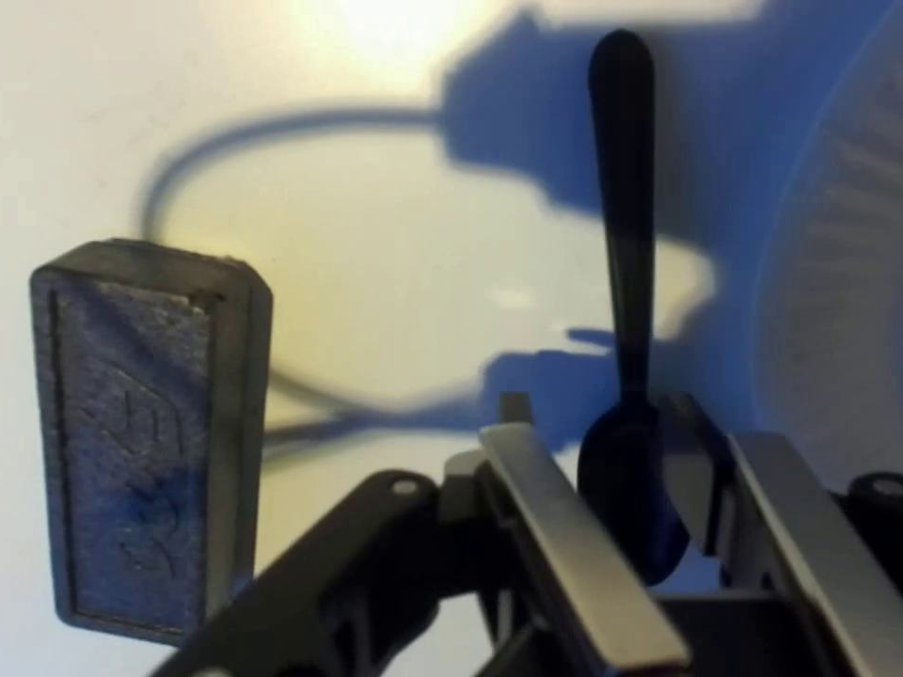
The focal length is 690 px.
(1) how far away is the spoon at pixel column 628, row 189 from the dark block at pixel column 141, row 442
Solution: 14.8 cm
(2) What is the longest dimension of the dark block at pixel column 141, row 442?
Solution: 12.4 cm
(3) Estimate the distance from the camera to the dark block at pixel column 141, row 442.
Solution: 19.1 cm
